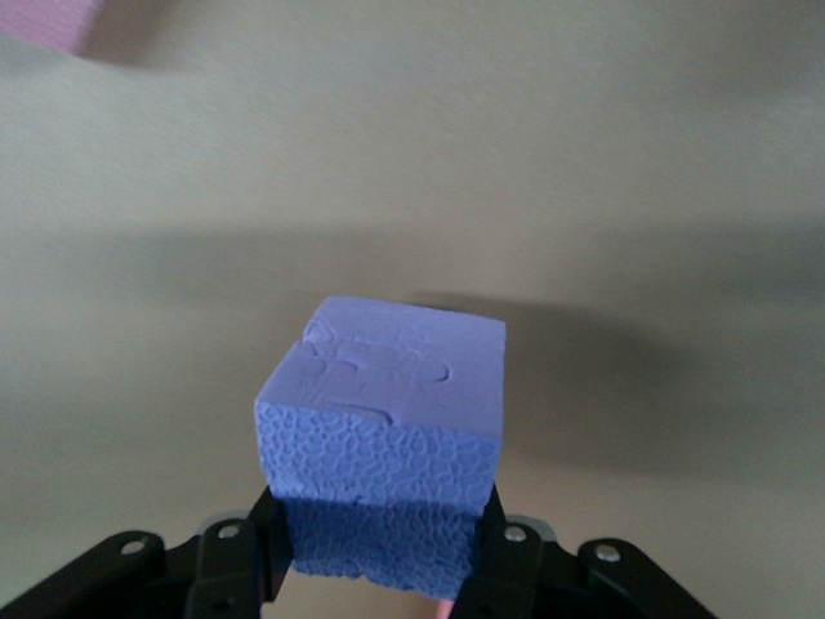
If a point cloud filter discards everything nearer than a cutoff distance, which of the purple block seen at (379, 413) or the pink block seen at (56, 25) could survive while the other is cut?
the pink block
Is it untrue that the purple block seen at (379, 413) is not right of the pink block seen at (56, 25)?
yes
Which side of the photo is the pink block seen at (56, 25) not on, right or left?
right
